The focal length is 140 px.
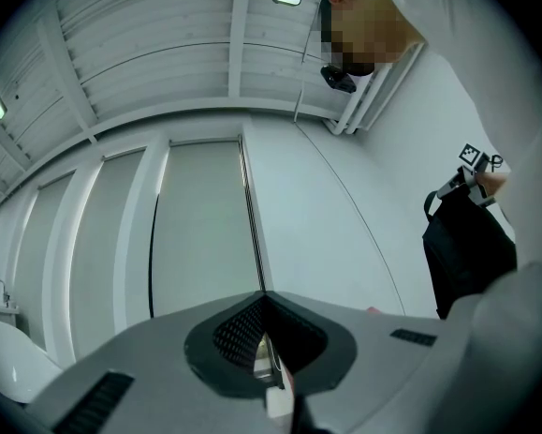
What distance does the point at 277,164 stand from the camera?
3.369 ft

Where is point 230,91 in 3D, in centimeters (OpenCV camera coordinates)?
(-34.8, -114.4, 100.8)

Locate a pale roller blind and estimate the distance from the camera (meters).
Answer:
[197,221], 0.915 meters

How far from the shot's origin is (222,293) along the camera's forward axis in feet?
2.48

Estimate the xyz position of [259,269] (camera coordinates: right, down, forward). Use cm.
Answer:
(-6.9, 33.3, 86.2)

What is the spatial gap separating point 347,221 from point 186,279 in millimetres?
1118

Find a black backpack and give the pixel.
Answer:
[464, 250]

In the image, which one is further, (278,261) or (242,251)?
(242,251)

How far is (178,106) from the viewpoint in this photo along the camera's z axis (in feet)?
3.15

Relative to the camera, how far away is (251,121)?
1.25 metres

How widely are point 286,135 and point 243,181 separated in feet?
2.07

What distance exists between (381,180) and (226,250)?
1641 mm

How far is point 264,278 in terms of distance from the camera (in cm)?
83.0

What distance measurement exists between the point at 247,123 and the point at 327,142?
2.758ft

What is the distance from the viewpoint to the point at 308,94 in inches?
50.28

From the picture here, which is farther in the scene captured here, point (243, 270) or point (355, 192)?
point (355, 192)

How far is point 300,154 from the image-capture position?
1153 millimetres

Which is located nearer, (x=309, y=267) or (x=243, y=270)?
(x=309, y=267)

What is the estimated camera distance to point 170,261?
767 millimetres

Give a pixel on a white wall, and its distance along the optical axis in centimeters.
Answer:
(329, 193), 100.4 centimeters

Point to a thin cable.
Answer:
(361, 217)
